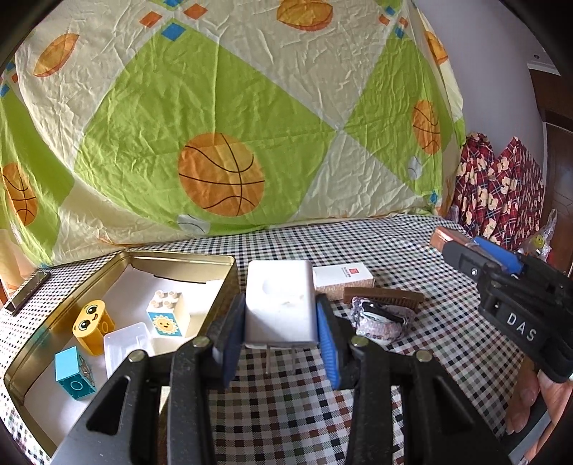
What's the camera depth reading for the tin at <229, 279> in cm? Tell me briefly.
Somewhere near 22.8 cm.
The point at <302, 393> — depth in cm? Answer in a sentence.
That's 14.9 cm.
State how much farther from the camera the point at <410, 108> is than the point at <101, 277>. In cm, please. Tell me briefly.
Roughly 18.4 cm.
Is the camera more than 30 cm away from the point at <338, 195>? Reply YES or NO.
YES
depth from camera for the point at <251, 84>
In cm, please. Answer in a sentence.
The camera is 31.1 cm from the point at <251, 84>.
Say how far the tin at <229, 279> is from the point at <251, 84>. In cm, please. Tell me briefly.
About 33.4 cm apart.
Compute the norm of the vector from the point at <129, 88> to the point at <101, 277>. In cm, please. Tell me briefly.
About 32.0 cm, straight-line.
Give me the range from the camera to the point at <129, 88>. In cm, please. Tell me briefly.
Estimated at 24.0 cm.
